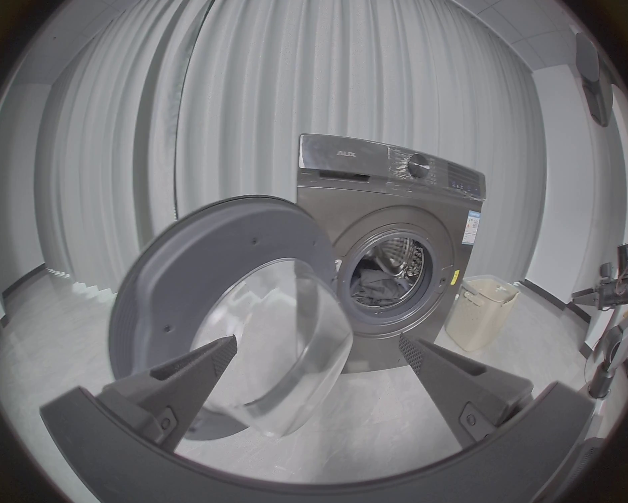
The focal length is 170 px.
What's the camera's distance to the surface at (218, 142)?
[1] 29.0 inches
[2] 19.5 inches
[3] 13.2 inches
[1]
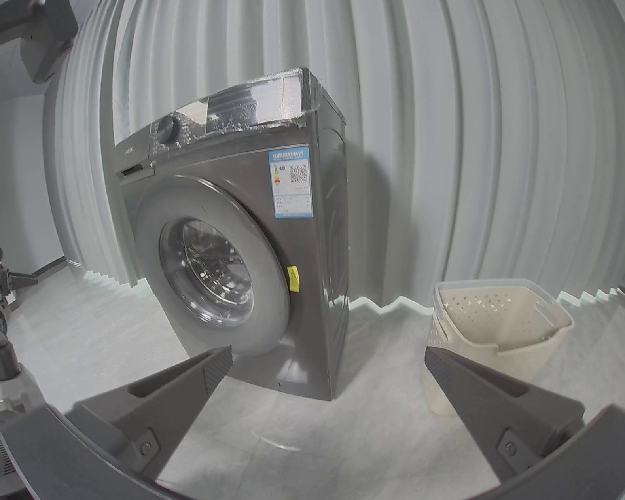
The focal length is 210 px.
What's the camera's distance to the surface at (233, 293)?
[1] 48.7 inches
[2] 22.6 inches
[2]
